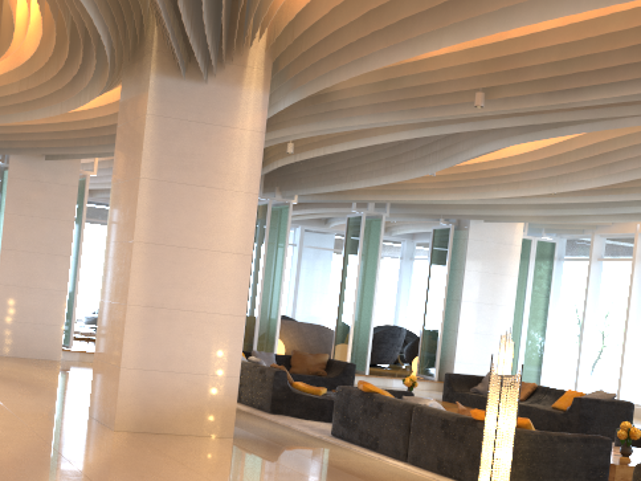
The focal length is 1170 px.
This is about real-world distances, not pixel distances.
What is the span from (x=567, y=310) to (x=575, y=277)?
721 mm

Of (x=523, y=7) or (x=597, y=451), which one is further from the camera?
(x=597, y=451)

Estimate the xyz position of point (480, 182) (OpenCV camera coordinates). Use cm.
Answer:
(257, -93, 1929)

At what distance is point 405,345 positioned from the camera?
30.3 meters

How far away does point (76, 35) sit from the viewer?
13.2 metres

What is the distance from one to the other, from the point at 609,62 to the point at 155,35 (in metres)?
4.32

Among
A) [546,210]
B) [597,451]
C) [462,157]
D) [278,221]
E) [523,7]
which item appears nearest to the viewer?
[523,7]

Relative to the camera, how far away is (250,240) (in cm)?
1196

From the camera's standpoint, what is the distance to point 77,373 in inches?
721

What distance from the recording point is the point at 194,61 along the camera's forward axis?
11.7m

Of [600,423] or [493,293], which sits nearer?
[600,423]

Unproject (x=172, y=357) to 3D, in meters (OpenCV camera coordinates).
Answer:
(-1.47, 1.16, 11.61)

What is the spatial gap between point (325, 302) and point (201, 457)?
20945mm

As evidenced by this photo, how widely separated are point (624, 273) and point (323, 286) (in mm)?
9572

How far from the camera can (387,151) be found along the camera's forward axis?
58.0 ft

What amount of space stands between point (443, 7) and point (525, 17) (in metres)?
0.80

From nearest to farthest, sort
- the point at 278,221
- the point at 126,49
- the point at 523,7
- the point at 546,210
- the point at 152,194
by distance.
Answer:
the point at 523,7 < the point at 152,194 < the point at 126,49 < the point at 546,210 < the point at 278,221

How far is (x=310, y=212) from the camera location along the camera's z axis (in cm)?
2626

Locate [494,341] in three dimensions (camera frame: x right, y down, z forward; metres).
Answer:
(3.55, 2.07, 24.15)

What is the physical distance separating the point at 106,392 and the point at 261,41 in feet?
12.8

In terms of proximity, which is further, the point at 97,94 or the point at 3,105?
the point at 3,105

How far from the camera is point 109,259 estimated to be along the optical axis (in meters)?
12.4

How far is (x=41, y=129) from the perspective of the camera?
18709 mm
